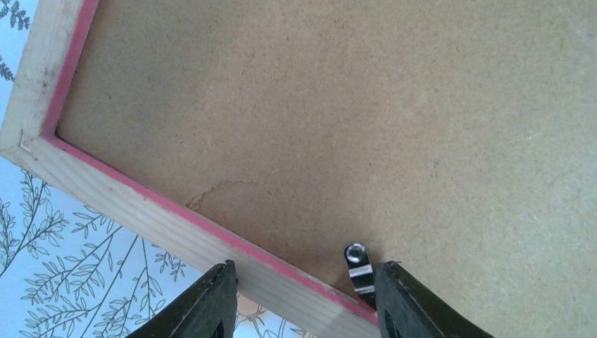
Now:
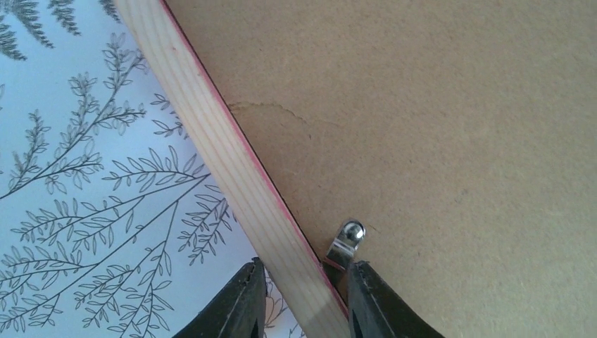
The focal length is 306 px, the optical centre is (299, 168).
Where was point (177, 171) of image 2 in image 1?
hidden
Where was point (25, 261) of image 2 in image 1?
[44, 320]
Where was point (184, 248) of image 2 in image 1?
[164, 268]
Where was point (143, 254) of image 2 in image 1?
[133, 284]
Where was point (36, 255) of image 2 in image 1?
[50, 313]
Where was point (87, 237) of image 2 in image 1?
[82, 285]
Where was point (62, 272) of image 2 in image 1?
[76, 319]
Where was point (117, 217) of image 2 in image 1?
[99, 260]
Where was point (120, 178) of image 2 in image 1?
[85, 226]
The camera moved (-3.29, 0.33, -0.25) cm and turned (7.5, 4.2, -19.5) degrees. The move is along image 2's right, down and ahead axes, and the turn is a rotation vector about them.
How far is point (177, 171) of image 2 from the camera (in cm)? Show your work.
In image 1: hidden, so can't triangulate
Depth ≈ 11.7 cm
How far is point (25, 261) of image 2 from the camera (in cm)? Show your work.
In image 1: (44, 320)
Lens distortion: small
With the camera's turn undone = (44, 320) rotated by (-7.5, -4.2, 19.5) degrees = (-63, 272)
Disparity in x = -63 − 25 = -88 px
Pixels from centre = -63 − 299 = -362 px
Depth = (focal length × move right − pixels from centre × move ahead) / disparity = (306 × (-3.29) − (-362) × (-0.25)) / (-88) = (-1006.74 − 90.5) / (-88) = -1097.24 / (-88) = 12.5 cm
